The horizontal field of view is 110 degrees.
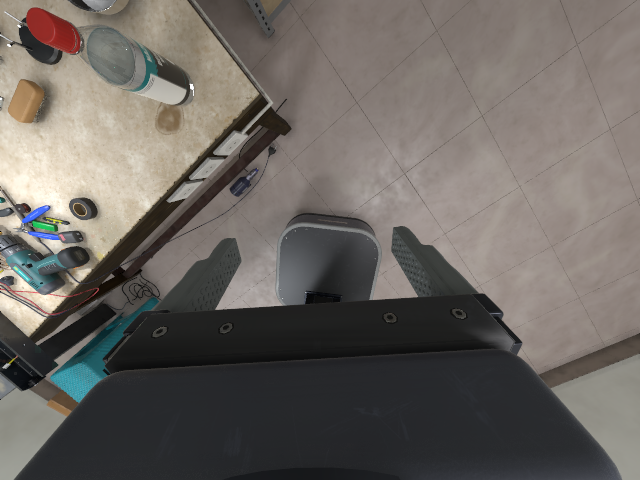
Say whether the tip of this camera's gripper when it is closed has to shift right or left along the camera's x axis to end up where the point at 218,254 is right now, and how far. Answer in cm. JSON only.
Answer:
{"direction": "left", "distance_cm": 5.9}

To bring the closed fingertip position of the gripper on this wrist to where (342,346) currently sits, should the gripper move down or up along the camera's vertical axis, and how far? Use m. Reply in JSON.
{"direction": "down", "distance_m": 0.026}

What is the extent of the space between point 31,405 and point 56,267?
2161mm

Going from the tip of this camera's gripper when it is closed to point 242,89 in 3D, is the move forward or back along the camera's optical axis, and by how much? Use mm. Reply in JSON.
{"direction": "forward", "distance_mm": 320}

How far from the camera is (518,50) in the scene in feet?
3.046

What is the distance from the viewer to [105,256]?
2.128 feet

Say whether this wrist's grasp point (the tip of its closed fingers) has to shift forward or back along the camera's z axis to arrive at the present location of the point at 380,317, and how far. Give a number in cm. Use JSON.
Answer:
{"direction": "back", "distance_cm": 9.5}

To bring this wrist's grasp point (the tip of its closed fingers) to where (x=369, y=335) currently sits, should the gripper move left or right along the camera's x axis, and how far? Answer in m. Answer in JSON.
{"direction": "right", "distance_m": 0.018}

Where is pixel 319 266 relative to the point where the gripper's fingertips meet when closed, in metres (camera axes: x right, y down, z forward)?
(0.001, 0.119, 0.879)

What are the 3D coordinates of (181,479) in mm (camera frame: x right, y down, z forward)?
(-24, 42, 39)

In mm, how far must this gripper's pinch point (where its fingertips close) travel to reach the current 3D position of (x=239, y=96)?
483

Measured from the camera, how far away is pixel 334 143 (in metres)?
1.091

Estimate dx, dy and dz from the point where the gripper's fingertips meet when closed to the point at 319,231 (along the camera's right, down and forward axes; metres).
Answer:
(0.001, -0.040, 0.821)

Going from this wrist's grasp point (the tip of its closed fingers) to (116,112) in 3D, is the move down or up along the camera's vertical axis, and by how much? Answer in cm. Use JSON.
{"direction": "up", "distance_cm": 29.4}

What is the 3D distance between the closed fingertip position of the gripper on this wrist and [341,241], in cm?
83.6

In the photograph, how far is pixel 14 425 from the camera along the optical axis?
62.75 inches

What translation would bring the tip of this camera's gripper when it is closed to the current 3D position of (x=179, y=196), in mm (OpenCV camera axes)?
(-404, -129, 490)

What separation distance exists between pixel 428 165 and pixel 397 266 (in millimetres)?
557

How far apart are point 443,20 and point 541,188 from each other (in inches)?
34.86

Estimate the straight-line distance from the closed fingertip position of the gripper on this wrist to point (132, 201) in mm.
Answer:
650
